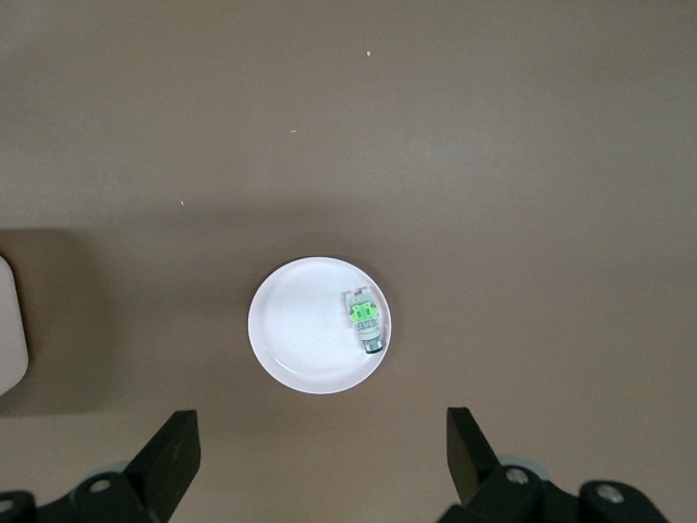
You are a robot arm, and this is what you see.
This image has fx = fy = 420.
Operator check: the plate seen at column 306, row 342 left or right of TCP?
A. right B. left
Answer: B.
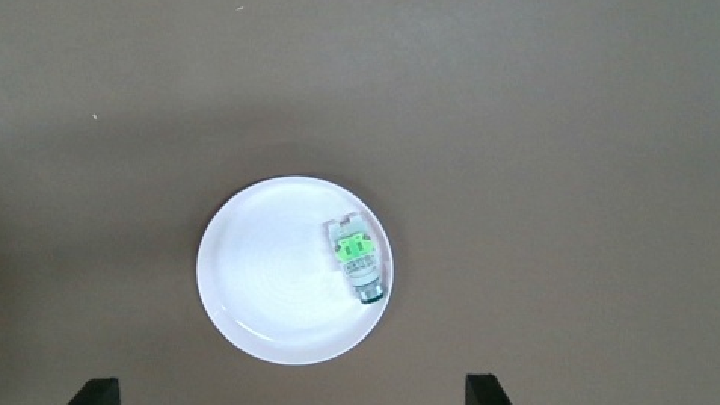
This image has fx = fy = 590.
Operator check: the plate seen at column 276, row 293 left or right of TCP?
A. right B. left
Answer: B.
